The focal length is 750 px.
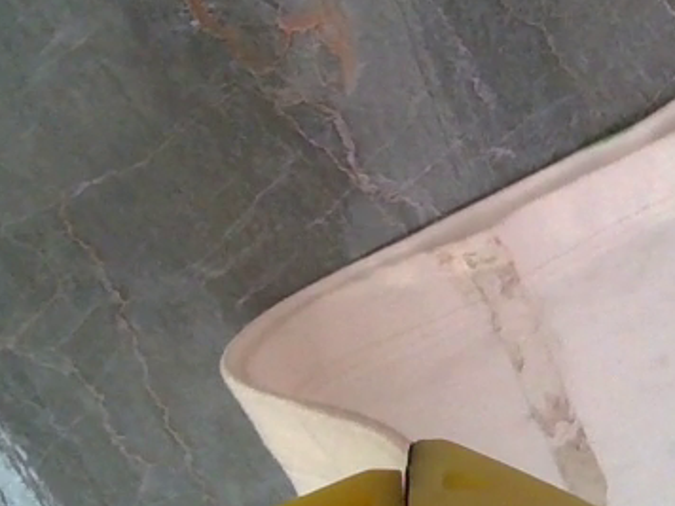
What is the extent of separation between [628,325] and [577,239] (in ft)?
0.091

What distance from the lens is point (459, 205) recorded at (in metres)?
0.164

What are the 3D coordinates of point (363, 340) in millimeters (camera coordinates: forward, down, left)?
(168, 19, -6)

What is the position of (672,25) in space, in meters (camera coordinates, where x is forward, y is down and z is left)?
(0.160, -0.051, -0.076)

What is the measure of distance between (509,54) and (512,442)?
93 mm

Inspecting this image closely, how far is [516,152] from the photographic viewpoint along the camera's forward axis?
0.163m

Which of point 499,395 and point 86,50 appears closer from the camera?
point 86,50

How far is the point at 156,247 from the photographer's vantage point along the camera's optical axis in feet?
0.514

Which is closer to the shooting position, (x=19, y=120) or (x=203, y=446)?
(x=19, y=120)

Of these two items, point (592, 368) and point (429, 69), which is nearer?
point (429, 69)

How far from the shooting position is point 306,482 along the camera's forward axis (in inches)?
6.82

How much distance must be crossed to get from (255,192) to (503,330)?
2.60 inches

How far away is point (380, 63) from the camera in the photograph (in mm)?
153

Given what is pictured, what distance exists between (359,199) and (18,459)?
90mm

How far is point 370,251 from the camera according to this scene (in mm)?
164

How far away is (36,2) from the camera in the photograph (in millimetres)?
141

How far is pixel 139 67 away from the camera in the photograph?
0.147m

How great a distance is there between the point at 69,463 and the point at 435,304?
0.282ft

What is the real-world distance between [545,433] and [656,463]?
3.4cm

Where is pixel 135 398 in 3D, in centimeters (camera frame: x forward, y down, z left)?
(16.5, 3.1, 4.3)

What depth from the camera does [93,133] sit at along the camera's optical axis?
149 mm
